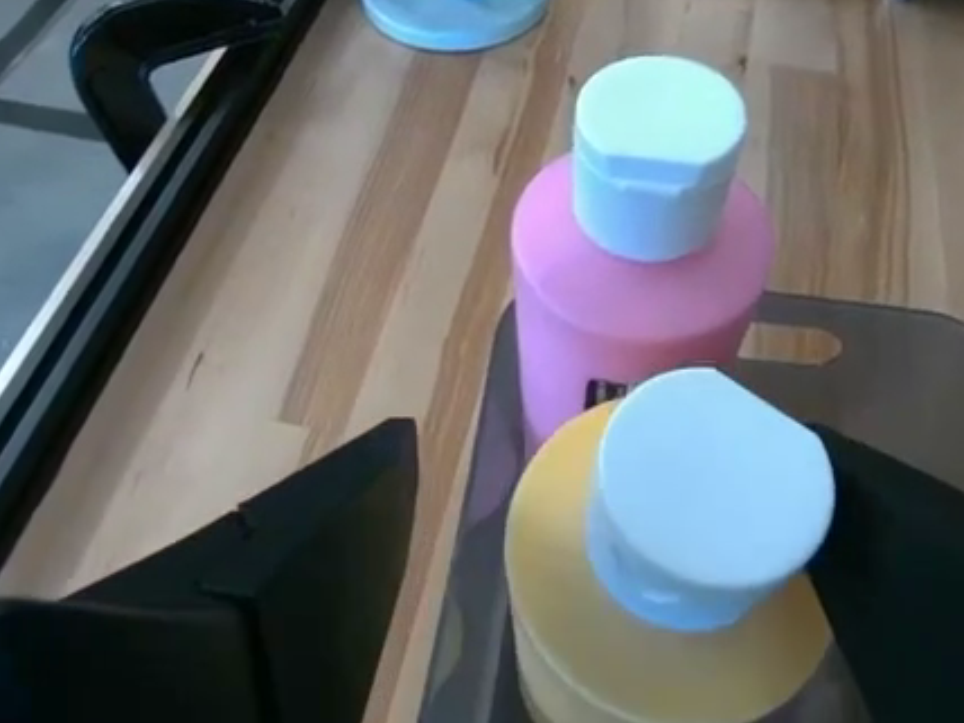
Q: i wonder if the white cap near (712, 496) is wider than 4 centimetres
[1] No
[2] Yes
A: [1]
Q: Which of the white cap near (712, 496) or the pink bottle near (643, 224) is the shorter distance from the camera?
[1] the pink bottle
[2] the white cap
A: [2]
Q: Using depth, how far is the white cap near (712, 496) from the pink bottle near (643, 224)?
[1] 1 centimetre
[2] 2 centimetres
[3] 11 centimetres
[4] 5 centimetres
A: [4]
